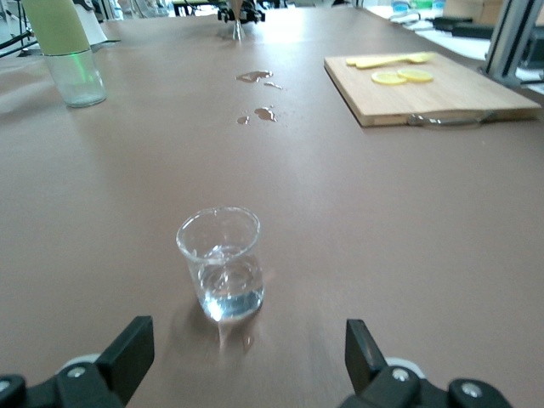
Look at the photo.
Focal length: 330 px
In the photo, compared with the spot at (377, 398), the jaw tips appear higher.
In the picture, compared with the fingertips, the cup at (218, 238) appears higher.
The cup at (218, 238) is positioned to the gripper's left.
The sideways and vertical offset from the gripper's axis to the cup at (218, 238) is 3.4 cm to the left and 2.1 cm up.
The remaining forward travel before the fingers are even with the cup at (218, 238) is 10.8 cm.
